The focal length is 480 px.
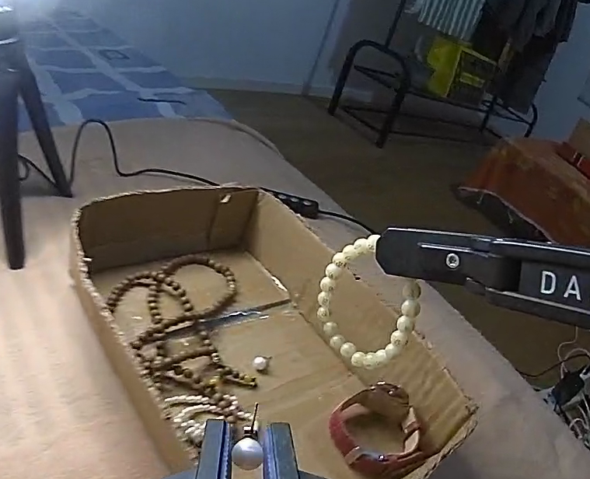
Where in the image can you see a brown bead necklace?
(176, 314)

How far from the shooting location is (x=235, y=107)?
178.4 centimetres

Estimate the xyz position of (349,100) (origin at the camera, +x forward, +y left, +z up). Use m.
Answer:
(2.316, -0.277, 0.694)

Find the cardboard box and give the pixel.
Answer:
(118, 322)

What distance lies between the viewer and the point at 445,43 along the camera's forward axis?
200.7cm

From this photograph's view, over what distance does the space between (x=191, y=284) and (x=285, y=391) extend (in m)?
0.113

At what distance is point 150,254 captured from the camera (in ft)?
1.198

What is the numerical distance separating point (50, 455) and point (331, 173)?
1368mm

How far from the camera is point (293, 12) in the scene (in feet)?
6.290

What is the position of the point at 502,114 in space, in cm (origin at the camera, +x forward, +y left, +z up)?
(252.1, -119.4, 74.6)

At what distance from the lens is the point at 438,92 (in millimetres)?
2075

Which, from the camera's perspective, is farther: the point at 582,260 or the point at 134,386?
the point at 134,386

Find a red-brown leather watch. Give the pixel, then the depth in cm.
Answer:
(378,435), 29.2 cm

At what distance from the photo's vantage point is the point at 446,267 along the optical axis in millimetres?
162

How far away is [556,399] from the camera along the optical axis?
86.4cm

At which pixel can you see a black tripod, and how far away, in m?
[5,151], 0.312 m

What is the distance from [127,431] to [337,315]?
0.173 metres

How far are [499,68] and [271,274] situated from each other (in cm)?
231.2

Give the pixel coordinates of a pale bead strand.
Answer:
[196,419]

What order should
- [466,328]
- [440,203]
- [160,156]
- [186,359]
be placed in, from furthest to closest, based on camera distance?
1. [440,203]
2. [160,156]
3. [466,328]
4. [186,359]

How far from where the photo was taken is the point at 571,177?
150.5cm

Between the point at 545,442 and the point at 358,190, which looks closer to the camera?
the point at 545,442

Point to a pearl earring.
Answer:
[246,452]
